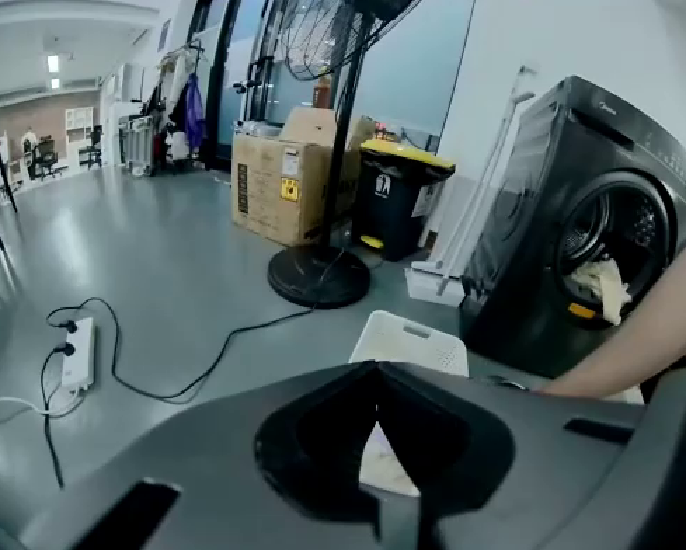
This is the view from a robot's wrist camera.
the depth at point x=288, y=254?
0.88 m.
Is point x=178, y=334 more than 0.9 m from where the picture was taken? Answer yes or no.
No.
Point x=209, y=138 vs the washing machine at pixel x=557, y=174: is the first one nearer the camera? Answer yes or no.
No.
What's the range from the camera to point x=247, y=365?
0.51 m.
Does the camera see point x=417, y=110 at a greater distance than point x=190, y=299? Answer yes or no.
Yes.
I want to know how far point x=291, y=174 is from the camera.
0.82 m.
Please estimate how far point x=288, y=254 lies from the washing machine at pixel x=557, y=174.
0.92 m.
